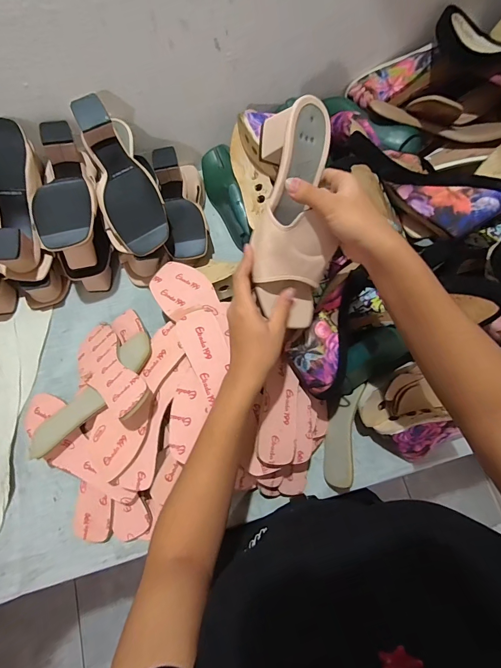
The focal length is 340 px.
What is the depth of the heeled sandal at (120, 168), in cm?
55.1
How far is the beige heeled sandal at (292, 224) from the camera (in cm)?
36.4
